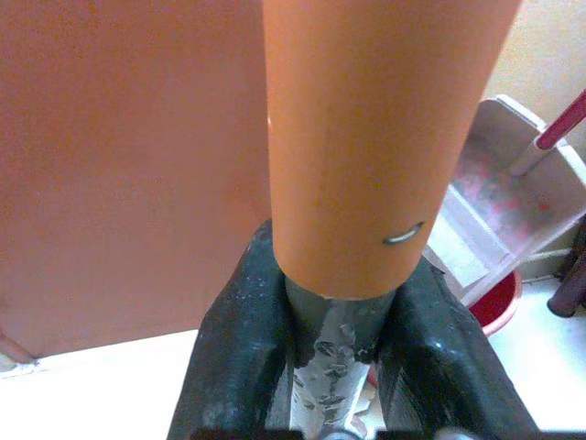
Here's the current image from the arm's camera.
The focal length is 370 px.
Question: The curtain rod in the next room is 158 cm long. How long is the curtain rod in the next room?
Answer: The curtain rod is 158 cm long.

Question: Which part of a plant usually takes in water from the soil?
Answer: The roots

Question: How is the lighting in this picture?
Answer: Bright, with the floor overexposed

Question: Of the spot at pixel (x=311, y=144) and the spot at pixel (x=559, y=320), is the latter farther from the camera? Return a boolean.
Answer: true

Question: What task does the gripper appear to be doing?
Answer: It seems to be gripping or reaching along a long upright object near the floor.

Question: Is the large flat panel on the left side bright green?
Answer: No, the panel on the left is reddish-brown.

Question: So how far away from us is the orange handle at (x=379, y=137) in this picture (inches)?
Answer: 2.1

